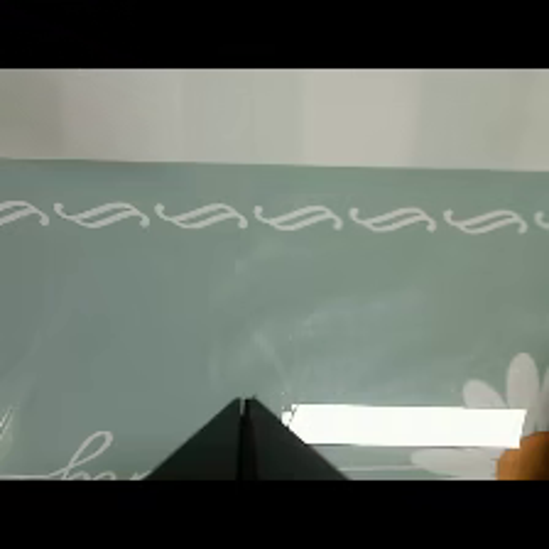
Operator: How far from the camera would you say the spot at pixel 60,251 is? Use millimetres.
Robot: 221 millimetres.
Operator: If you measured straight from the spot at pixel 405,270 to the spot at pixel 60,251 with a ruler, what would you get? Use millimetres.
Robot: 141 millimetres.
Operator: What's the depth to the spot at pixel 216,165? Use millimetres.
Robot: 212 millimetres.
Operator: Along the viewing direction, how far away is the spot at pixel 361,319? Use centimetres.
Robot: 24.3 centimetres.
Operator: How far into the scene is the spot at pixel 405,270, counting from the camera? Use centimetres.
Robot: 23.5 centimetres.
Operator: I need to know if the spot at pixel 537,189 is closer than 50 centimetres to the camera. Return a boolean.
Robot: True
